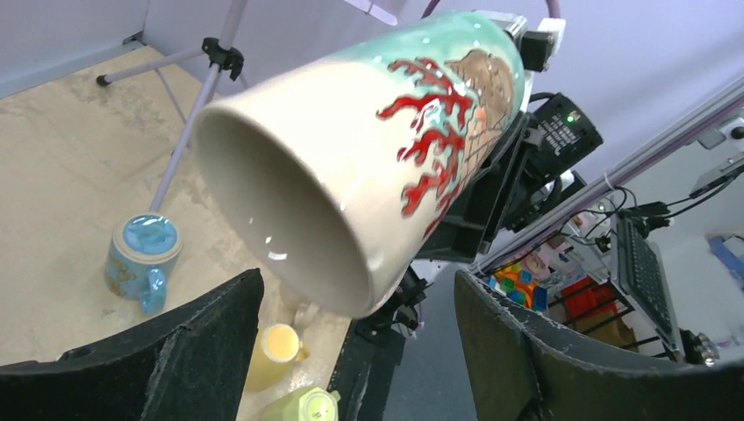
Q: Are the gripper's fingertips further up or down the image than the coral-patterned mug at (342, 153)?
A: down
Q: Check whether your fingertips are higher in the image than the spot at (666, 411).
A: yes
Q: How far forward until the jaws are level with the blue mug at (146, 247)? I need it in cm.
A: 21.1 centimetres
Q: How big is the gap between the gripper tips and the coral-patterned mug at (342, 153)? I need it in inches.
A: 2.3 inches
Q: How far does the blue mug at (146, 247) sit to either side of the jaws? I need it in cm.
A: left 29.3 centimetres
